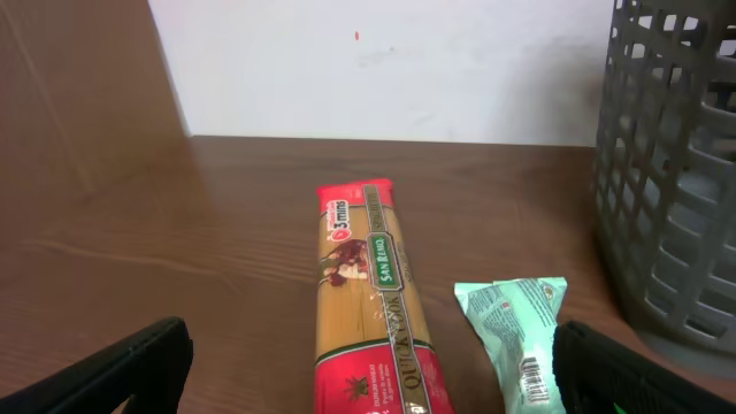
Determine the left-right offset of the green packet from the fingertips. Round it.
right 0.10 meters
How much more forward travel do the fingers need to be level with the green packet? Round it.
0.13 meters
